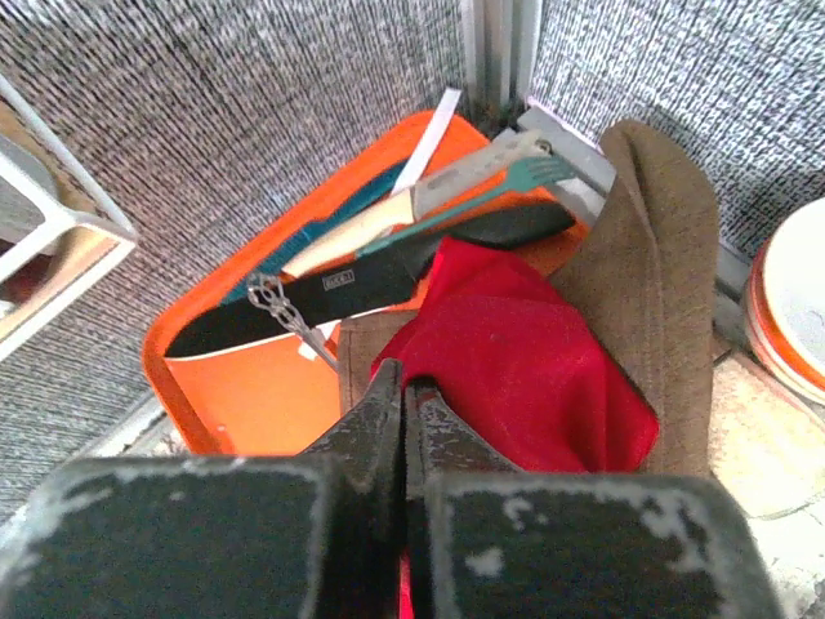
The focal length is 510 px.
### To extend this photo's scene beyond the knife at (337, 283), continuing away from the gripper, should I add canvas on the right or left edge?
left

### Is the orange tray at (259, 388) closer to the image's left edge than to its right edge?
yes

